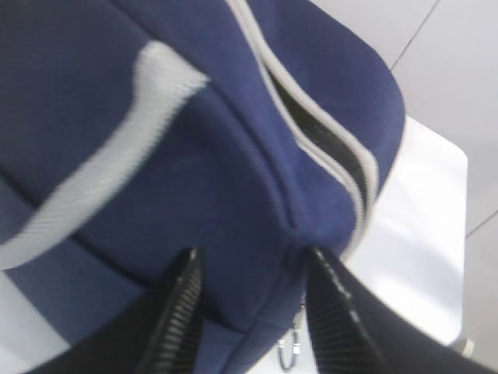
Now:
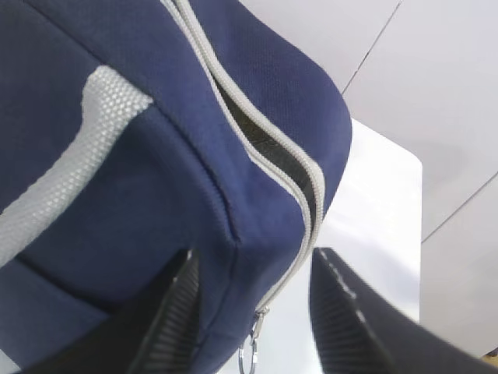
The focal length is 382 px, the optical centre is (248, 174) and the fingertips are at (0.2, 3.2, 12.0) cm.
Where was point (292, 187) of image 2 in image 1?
[342, 176]
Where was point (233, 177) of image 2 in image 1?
[285, 162]
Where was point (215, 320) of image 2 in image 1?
[265, 308]
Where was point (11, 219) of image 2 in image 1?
[63, 197]
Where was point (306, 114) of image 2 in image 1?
[357, 98]
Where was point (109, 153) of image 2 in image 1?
[162, 133]
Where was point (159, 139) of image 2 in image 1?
[214, 120]
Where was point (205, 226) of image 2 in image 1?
[259, 211]
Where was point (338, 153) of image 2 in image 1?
[389, 141]
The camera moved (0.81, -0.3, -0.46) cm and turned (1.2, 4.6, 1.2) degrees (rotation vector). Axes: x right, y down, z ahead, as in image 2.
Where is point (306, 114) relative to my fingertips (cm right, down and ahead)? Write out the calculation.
In image 1: (357, 98)
Lens distortion: small
Corrected for the turn = (357, 98) rotated by (-1.2, -4.6, -1.2) degrees = (323, 106)
Shift in x = 323 - 306 = 17 px
Pixels from centre = 323 - 248 = 75 px
Depth = (focal length * move right - pixels from centre * move ahead) / shift = (382 * 0.81 - 75 * (-0.46)) / 17 = (309.42 - (-34.5)) / 17 = 343.92 / 17 = 20.2 cm
Right of the camera = (x - centre x) * depth / focal length = (306 - 248) * 20.2 / 382 = 3.1 cm
Down from the camera = (y - centre y) * depth / focal length = (114 - 174) * 20.2 / 382 = -3.2 cm
From the fingertips = (right, down, depth) - fingertips = (3.1, -3.2, 20.2) - (0.2, 3.2, 12.0) = (2.9, -6.4, 8.2) cm
Is that point where the fingertips would close? no
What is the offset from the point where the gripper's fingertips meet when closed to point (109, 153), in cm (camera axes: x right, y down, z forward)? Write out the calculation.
In image 1: (162, 133)
Lens distortion: small
Corrected for the turn = (162, 133) rotated by (-1.2, -4.6, -1.2) degrees = (129, 142)
Shift in x = 129 - 109 = 20 px
Pixels from centre = 129 - 248 = -119 px
Depth = (focal length * move right - pixels from centre * move ahead) / shift = (382 * 0.81 - (-119) * (-0.46)) / 20 = (309.42 - 54.74) / 20 = 254.68 / 20 = 12.7 cm
Right of the camera = (x - centre x) * depth / focal length = (109 - 248) * 12.7 / 382 = -4.6 cm
Down from the camera = (y - centre y) * depth / focal length = (153 - 174) * 12.7 / 382 = -0.7 cm
From the fingertips = (right, down, depth) - fingertips = (-4.6, -0.7, 12.7) - (0.2, 3.2, 12.0) = (-4.8, -3.9, 0.7) cm
Is that point where the fingertips would close? no
